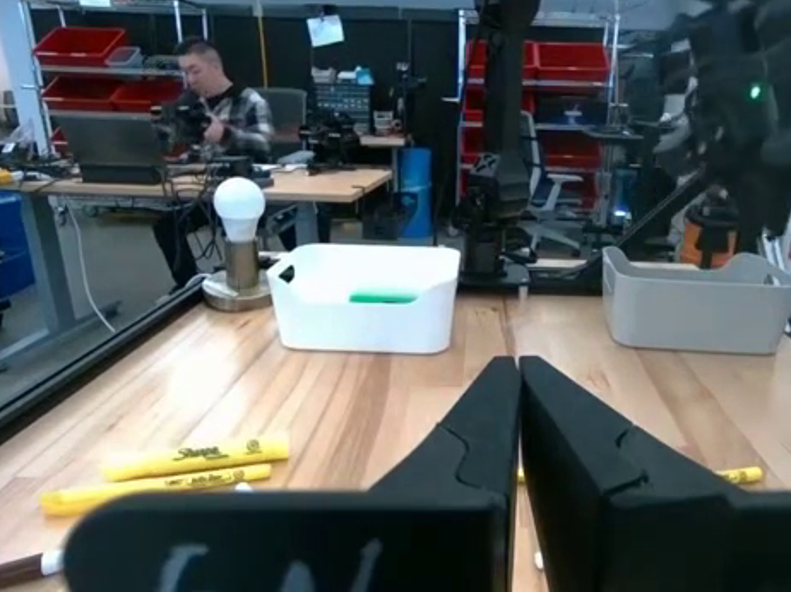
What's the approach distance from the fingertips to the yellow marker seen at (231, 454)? Still 23.5 cm.
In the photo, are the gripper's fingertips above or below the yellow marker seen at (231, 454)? In the photo, the gripper's fingertips are above the yellow marker seen at (231, 454).
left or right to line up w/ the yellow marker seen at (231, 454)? Easy: left.
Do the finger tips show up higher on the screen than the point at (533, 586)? Yes.
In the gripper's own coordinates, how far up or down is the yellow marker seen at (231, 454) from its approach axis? Move 19.1 cm down.
